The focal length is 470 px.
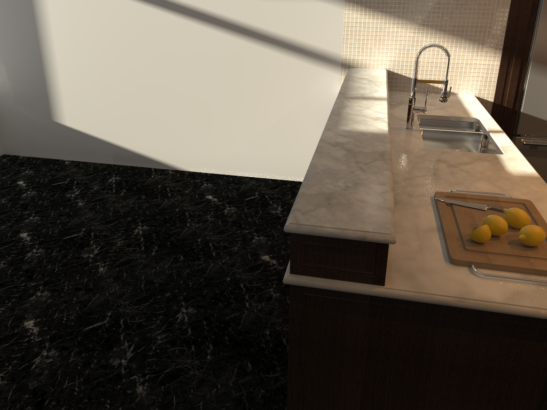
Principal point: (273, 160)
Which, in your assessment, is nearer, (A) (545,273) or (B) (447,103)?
(A) (545,273)

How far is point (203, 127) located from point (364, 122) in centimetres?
235

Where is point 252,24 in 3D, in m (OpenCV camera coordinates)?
(-0.18, -1.17, 4.06)

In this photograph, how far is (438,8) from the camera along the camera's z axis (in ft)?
12.2

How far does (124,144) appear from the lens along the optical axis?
4745 millimetres

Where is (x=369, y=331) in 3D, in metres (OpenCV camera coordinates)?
(0.31, 0.55, 1.52)

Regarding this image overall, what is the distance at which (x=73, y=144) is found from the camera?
4.88 metres

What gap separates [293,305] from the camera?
153 centimetres

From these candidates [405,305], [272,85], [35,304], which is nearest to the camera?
[405,305]

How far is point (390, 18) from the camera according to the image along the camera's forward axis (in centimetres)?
381

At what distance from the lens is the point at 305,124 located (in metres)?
4.27

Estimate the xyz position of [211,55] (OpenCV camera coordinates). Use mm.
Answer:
(-559, -941, 4236)

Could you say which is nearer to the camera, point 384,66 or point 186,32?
point 384,66

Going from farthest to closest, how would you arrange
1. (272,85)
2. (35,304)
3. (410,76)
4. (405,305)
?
(272,85), (410,76), (35,304), (405,305)

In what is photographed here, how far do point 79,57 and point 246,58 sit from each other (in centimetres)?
166

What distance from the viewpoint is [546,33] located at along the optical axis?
360cm

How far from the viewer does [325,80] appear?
161 inches

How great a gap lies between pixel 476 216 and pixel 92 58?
3.86 m

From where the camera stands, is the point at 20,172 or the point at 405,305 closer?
the point at 405,305

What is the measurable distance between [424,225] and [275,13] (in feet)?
8.90

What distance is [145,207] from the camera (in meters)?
3.94

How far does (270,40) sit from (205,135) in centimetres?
111

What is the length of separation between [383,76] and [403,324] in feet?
8.23
